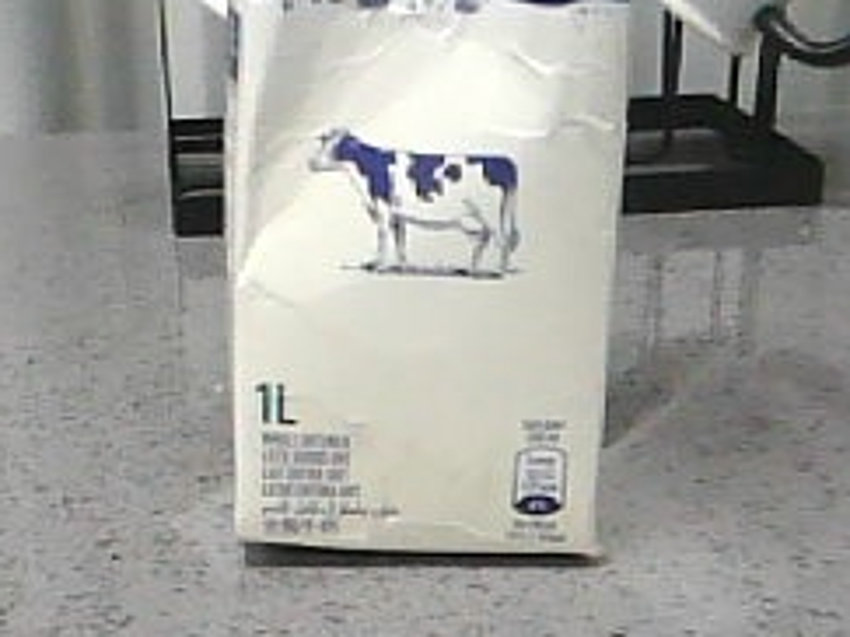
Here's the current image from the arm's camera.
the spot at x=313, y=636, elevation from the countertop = 0 millimetres
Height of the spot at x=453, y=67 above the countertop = 100 millimetres
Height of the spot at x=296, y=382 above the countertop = 41 millimetres
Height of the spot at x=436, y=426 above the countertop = 32 millimetres
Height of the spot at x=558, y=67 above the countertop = 100 millimetres
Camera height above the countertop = 156 millimetres
